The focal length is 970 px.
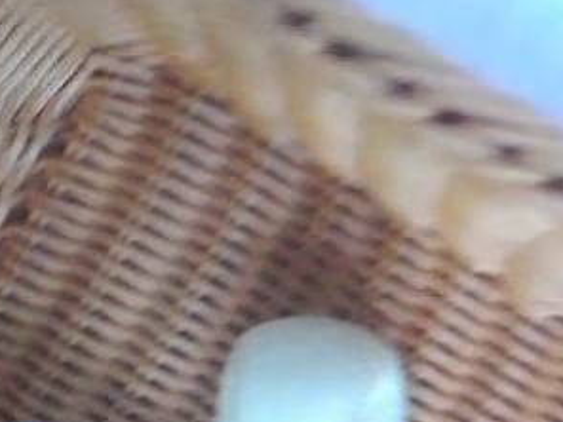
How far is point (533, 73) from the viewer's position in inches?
11.08

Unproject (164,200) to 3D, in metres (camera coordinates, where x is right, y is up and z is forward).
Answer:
(-0.034, 0.003, 0.291)

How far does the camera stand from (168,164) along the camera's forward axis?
0.953ft

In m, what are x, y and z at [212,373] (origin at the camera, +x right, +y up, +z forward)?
(-0.021, -0.049, 0.292)

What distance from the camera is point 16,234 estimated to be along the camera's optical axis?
11.62 inches

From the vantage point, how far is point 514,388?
28.6 cm

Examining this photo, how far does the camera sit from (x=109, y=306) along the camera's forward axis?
29.4cm

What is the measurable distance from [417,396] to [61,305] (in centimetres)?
10.9

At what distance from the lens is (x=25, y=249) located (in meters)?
0.295

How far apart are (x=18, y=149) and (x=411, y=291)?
121 millimetres

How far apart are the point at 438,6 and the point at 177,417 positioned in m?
0.144

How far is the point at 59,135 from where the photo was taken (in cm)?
29.3

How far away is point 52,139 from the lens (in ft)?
0.963

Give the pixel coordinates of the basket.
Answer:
(371, 134)

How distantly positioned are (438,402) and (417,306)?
0.098ft
